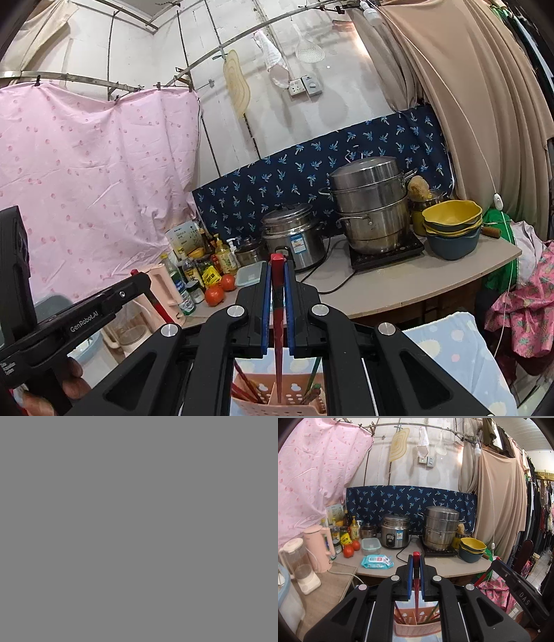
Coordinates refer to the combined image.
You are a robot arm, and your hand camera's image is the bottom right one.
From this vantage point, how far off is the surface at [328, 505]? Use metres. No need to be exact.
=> 0.69 m
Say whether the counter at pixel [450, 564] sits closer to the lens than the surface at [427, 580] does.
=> no
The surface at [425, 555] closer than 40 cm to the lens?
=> no
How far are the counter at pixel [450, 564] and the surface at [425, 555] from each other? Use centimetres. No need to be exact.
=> 21 cm
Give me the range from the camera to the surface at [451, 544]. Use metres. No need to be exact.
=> 0.81 m
